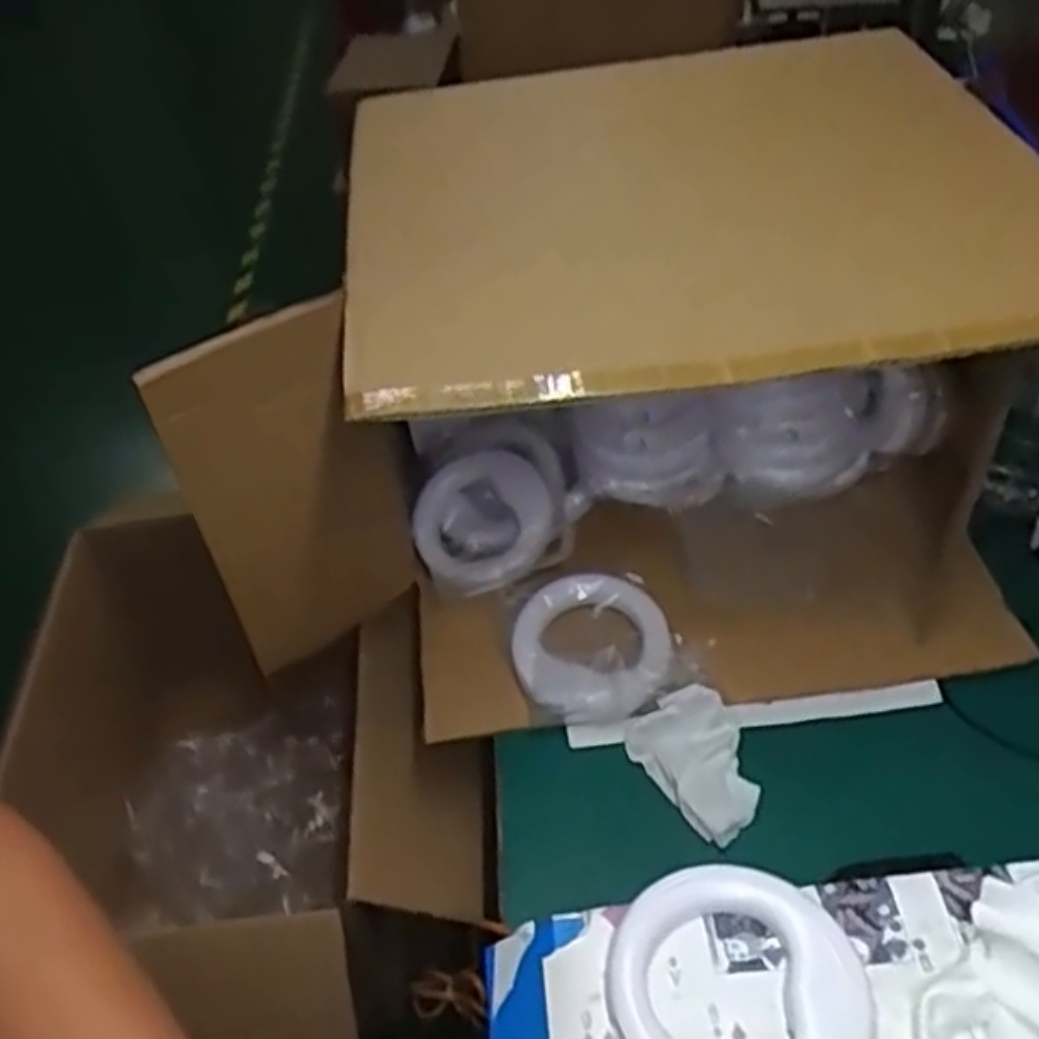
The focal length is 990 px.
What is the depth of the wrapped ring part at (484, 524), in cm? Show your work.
Endpoints: (480, 451), (480, 594)
True span: about 13.5 cm
Span in pixels = 594 - 451 = 143 px
Depth = focal length * true span / span in pixels = 990 * 13.5 / 143 = 93.5 cm
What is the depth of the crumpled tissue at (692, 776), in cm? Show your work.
Endpoints: (629, 719), (737, 837)
True span: about 12.5 cm
Span in pixels = sqrt((737 - 629)^2 + (837 - 719)^2) = 160 px
Depth = focal length * true span / span in pixels = 990 * 12.5 / 160 = 77.3 cm
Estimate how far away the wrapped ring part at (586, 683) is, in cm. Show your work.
Endpoints: (511, 650), (673, 650)
True span: about 14.0 cm
Span in pixels = 673 - 511 = 162 px
Depth = focal length * true span / span in pixels = 990 * 14.0 / 162 = 85.6 cm
